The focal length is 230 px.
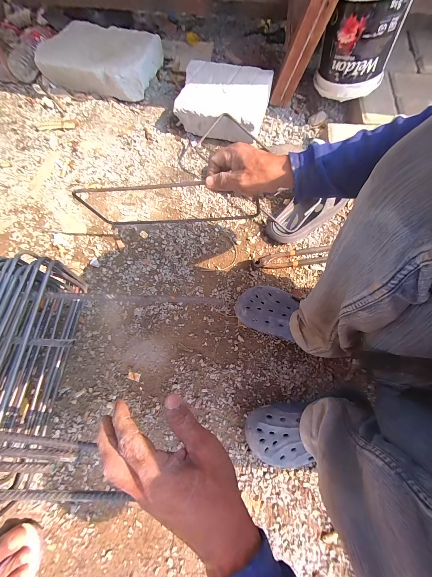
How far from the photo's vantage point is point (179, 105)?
62.5cm

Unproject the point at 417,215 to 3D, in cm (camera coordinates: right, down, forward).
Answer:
(14.8, -5.3, 16.5)

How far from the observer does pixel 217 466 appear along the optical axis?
0.663ft

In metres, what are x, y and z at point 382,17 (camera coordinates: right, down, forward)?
(0.368, -0.600, 0.500)

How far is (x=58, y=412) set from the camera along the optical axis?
0.487 meters

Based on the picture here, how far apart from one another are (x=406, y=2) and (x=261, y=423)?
94.9cm

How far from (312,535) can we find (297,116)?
3.443 ft

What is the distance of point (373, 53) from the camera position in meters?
0.558

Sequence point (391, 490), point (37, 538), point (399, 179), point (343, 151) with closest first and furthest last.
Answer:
point (399, 179)
point (391, 490)
point (343, 151)
point (37, 538)

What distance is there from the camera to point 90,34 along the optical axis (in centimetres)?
69.0

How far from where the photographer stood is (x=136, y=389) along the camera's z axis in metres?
0.501

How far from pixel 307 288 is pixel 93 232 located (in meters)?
0.580

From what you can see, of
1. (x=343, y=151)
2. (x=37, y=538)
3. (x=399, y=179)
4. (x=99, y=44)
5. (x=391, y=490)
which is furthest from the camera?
(x=99, y=44)

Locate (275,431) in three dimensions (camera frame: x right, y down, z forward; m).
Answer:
(0.113, 0.269, 0.424)

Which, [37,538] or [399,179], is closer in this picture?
[399,179]

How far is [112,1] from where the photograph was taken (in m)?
0.707

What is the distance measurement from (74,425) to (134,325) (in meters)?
0.236

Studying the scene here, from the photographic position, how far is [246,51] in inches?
30.51

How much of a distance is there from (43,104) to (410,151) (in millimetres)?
978

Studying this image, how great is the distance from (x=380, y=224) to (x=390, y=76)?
34.24 inches

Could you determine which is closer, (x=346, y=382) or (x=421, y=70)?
(x=346, y=382)

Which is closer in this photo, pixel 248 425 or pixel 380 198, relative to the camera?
pixel 380 198

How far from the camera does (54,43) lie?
0.660 meters
